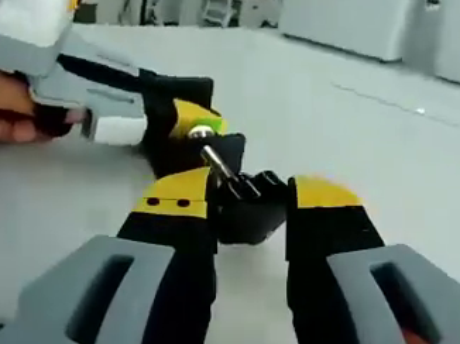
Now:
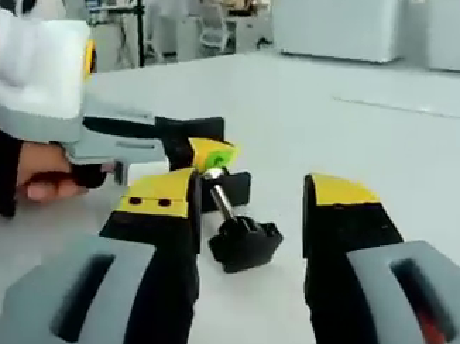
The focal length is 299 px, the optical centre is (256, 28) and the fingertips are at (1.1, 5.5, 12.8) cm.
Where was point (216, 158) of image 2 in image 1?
[202, 122]
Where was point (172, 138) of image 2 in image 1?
[155, 96]
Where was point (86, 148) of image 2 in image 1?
[54, 88]
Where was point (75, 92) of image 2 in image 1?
[54, 17]
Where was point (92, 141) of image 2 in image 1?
[63, 81]
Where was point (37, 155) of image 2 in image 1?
out of view
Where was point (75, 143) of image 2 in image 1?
[43, 77]
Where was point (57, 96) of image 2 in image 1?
[33, 19]
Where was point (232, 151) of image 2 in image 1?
[219, 122]
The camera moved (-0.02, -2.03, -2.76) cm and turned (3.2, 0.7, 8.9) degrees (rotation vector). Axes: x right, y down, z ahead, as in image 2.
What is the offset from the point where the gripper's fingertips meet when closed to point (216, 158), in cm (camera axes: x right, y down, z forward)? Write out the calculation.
Match in image 1: (202, 122)
Lens distortion: too large to triangulate
Depth ~ 20.7 cm
Right of the camera ~ -3.0 cm
Down from the camera ~ 9.8 cm
From the fingertips = (right, down, depth) - fingertips = (-3.0, 9.8, 20.7) - (1.1, 5.5, 12.8) = (-4.1, 4.3, 7.9) cm
Would the fingertips close on that exact spot? no
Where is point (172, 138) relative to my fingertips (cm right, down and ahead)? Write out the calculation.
Match in image 1: (155, 96)
Lens distortion: too large to triangulate
Depth ~ 20.7 cm
Right of the camera ~ -6.3 cm
Down from the camera ~ 8.3 cm
From the fingertips = (right, down, depth) - fingertips = (-6.3, 8.3, 20.7) - (1.1, 5.5, 12.8) = (-7.4, 2.8, 7.9) cm
Would the fingertips close on that exact spot? no
